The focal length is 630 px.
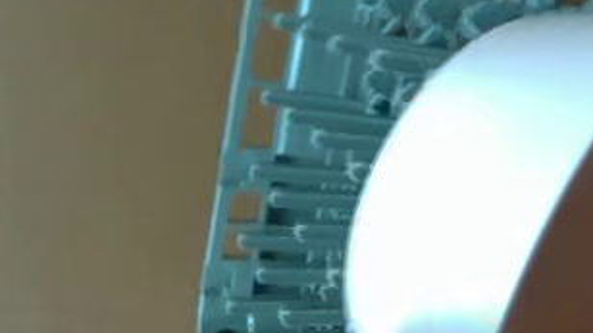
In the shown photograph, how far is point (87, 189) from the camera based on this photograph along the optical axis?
560 millimetres

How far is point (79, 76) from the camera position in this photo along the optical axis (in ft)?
1.757

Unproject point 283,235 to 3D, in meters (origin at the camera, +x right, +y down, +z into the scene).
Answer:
(-0.008, 0.055, 0.513)

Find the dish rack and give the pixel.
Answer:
(312, 24)

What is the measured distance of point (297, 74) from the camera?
0.479 meters

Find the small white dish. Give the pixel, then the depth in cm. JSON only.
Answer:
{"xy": [526, 197], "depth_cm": 10.6}

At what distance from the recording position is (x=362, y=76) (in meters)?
0.424

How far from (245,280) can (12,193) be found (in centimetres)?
20.4

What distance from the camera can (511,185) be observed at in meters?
0.109

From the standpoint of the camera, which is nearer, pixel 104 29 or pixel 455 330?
pixel 455 330

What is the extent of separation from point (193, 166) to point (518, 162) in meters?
0.489

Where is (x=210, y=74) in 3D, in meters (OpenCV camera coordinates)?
(-0.074, -0.082, 0.565)

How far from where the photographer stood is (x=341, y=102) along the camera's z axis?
45.6 centimetres

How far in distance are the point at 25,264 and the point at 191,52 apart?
0.227 meters

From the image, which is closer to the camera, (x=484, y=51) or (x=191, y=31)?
(x=484, y=51)

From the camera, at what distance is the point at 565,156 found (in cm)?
10.4

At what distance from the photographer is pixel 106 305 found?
59.1 centimetres

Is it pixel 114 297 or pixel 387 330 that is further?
pixel 114 297

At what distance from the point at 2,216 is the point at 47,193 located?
0.038 metres
